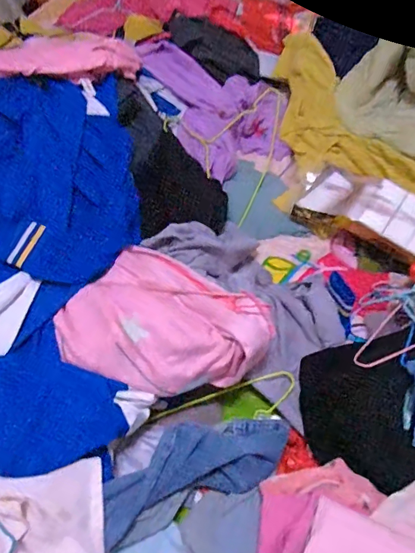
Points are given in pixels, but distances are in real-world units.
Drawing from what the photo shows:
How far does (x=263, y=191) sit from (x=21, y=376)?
1.914 feet

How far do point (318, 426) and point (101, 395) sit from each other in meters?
0.34

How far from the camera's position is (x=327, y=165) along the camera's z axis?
880 mm

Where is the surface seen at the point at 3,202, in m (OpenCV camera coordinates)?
(-0.322, -0.117, 0.681)

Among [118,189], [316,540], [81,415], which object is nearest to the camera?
[316,540]

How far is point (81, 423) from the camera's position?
23.09 inches

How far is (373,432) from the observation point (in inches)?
24.47

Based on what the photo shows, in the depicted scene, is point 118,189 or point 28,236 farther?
point 118,189

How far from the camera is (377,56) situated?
963 millimetres

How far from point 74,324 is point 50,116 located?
37.9 centimetres

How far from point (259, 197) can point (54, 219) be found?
420 mm

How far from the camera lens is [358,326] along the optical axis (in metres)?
0.79

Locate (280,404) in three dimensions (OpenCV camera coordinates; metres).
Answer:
(0.121, 0.210, 0.709)

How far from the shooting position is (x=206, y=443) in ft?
1.92

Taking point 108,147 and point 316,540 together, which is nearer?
point 316,540

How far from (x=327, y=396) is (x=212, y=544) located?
0.27m

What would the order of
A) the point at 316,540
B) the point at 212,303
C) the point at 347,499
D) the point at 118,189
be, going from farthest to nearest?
the point at 118,189 > the point at 212,303 > the point at 347,499 > the point at 316,540

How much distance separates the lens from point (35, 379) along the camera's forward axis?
1.935ft

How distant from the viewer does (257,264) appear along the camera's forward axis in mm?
840

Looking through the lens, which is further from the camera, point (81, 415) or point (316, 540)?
point (81, 415)

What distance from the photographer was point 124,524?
560 mm

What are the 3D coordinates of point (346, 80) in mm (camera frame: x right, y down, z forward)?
(316, -446, 982)

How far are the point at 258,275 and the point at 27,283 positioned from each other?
403mm
